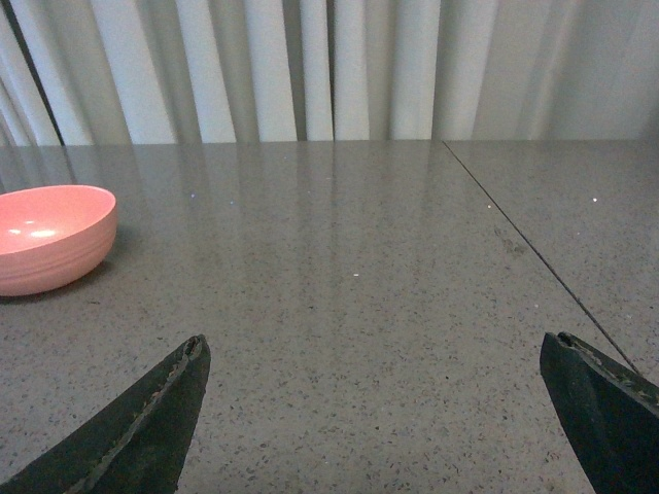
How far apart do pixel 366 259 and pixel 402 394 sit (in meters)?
0.156

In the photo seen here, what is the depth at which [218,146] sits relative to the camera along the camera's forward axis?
2.272 ft

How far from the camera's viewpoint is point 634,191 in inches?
20.27

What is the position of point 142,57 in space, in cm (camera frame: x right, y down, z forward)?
(-30.2, -31.4, 65.5)

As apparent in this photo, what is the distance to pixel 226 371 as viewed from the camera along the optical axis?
262 mm

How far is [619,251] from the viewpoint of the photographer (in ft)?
1.270

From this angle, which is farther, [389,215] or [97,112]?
[97,112]

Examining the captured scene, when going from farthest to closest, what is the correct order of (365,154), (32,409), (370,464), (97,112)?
1. (97,112)
2. (365,154)
3. (32,409)
4. (370,464)

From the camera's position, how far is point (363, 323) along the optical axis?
300mm

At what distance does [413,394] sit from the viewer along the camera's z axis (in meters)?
0.244

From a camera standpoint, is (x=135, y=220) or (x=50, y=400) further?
(x=135, y=220)

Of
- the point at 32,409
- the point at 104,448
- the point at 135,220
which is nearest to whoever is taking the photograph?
the point at 104,448

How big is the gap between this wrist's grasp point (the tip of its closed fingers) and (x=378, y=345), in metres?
0.187

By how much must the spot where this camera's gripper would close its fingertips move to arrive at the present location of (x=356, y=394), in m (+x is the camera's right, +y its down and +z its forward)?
(0.008, 0.063, 0.144)

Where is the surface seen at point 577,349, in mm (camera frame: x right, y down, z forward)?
(54, 21, 88)

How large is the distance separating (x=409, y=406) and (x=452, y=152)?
50.9cm

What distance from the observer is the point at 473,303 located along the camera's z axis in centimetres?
32.0

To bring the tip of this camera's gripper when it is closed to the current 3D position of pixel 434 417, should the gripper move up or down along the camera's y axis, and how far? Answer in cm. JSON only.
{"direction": "down", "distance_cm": 7.1}

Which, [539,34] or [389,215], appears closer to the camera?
[389,215]

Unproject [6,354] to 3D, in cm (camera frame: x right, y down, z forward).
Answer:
(-21.9, 7.0, 27.5)

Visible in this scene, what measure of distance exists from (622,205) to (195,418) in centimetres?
54.6

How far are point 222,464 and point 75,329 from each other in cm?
16.7

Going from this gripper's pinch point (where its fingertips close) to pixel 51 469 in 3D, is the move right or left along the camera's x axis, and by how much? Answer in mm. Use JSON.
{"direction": "left", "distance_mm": 49}

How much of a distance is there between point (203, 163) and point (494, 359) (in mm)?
512

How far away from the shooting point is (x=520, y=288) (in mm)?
336

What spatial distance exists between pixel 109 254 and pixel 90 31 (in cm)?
47.9

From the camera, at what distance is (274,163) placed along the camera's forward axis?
0.619 m
